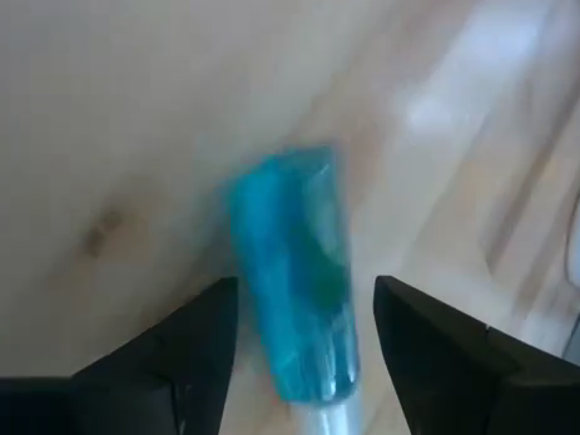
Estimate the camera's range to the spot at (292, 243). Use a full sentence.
Seen from the camera, the spot at (292, 243) lies at a depth of 0.094 meters.

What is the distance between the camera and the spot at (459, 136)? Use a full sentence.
The z-distance from the camera to the spot at (459, 136) is 0.176 meters.

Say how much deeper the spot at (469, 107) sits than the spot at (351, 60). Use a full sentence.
Relative to the spot at (351, 60), the spot at (469, 107) is further back by 0.054 meters.

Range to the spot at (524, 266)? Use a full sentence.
Relative to the camera, the spot at (524, 266) sits at a depth of 0.267 meters.

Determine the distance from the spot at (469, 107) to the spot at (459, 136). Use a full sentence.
distance from the spot at (469, 107) to the spot at (459, 136) is roughly 0.013 meters

